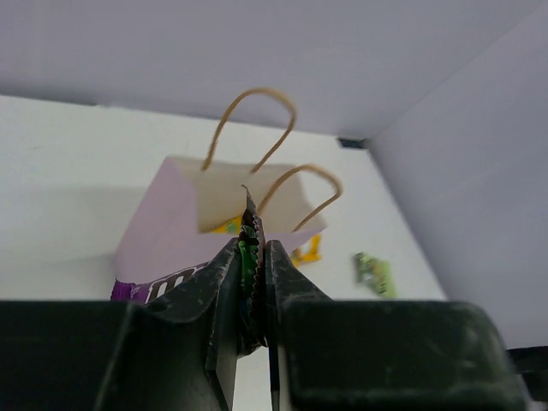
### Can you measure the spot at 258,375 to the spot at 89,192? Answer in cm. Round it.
Approximately 32 cm.

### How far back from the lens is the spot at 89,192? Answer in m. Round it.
The camera is 0.43 m from the spot at 89,192.

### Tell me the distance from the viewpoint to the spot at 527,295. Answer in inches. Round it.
I'd say 28 in.

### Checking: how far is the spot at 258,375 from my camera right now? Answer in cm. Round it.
I'd say 44 cm.

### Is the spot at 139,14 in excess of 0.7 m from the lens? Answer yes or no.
No

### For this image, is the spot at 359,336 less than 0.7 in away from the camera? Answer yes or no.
No

